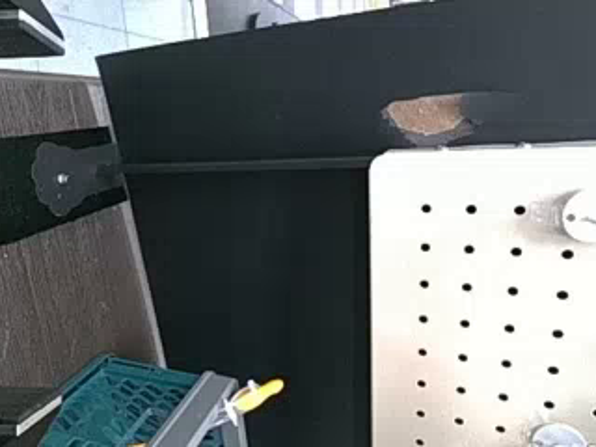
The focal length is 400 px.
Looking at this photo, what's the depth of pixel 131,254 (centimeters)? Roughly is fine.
Estimated at 44cm.
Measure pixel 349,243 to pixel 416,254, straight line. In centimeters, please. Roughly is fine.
Just about 7cm.
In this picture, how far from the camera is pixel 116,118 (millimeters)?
The depth is 391mm.
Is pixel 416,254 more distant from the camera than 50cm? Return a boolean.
False
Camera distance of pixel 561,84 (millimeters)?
Estimated at 270mm.
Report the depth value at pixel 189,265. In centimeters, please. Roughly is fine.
Somewhere near 43cm.
